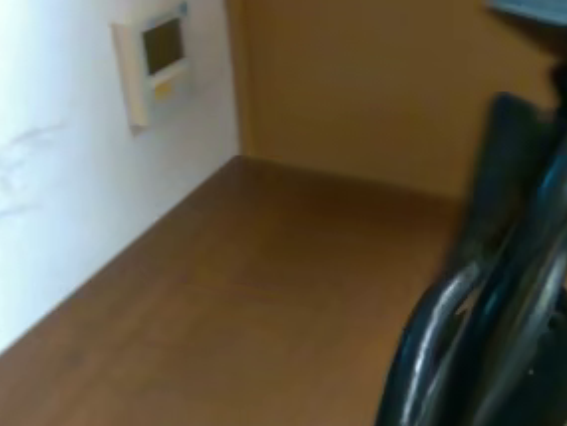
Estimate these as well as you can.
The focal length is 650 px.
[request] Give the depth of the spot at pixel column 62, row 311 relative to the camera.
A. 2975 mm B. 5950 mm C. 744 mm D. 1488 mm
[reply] C.
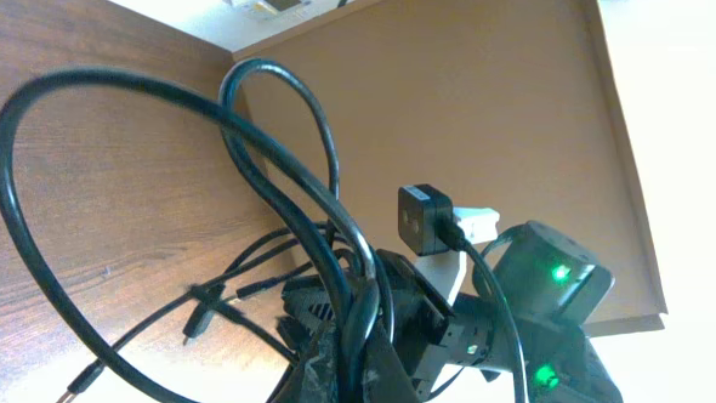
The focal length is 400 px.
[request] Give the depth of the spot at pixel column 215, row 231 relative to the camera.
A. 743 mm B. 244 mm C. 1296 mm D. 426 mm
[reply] A.
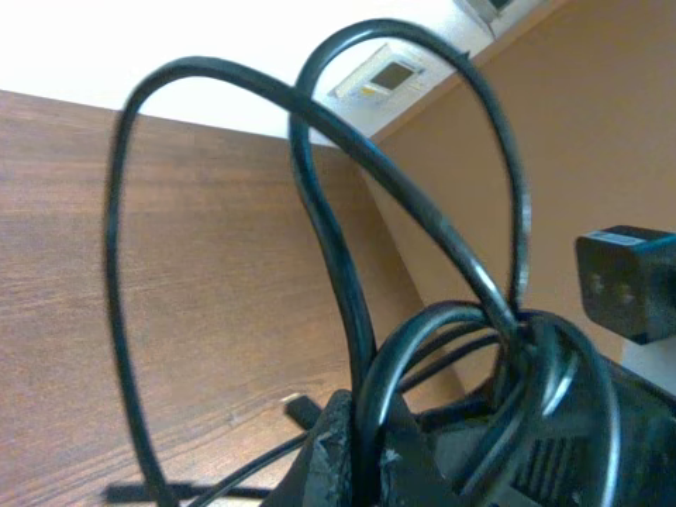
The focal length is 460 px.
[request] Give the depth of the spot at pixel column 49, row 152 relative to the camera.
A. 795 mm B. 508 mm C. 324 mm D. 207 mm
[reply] B.
